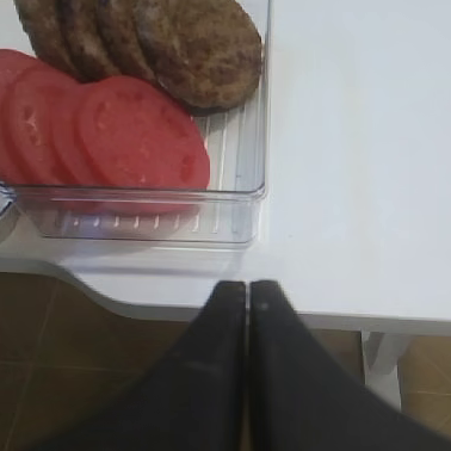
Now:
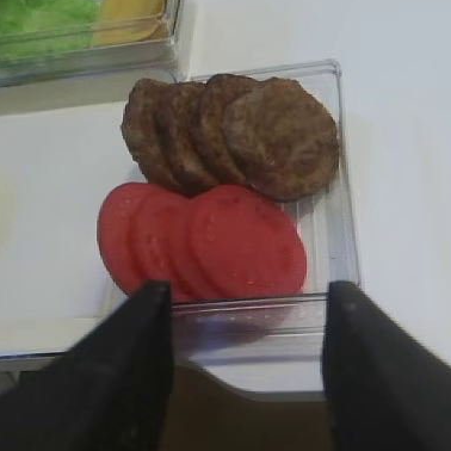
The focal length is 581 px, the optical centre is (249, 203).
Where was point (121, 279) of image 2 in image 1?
out of view
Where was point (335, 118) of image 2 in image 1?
[262, 34]
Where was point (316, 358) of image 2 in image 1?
[207, 275]
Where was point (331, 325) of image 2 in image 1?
on the gripper
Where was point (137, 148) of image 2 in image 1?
[30, 17]
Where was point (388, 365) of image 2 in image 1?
on the gripper
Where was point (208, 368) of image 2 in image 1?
[80, 275]
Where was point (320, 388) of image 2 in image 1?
[206, 304]
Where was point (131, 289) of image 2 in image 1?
out of view
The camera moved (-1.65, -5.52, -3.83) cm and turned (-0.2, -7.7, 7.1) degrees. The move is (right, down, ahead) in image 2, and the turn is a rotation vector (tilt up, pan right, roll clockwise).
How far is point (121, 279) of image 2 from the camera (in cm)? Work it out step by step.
Same point in image 1: out of view, so can't triangulate
Estimated depth ~ 32.7 cm
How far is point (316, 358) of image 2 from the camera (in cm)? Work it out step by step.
Same point in image 1: (207, 275)
Lens distortion: small
Without the rotation = (207, 275) rotated by (0.2, 7.7, -7.1) degrees = (294, 273)
Disparity in y = 273 - 358 = -85 px
Pixels from centre = 273 - 203 = 70 px
Depth = (focal length * move down - pixels from centre * move ahead) / disparity = (581 * (-5.52) - 70 * (-3.83)) / (-85) = (-3207.12 - (-268.1)) / (-85) = -2939.02 / (-85) = 34.6 cm
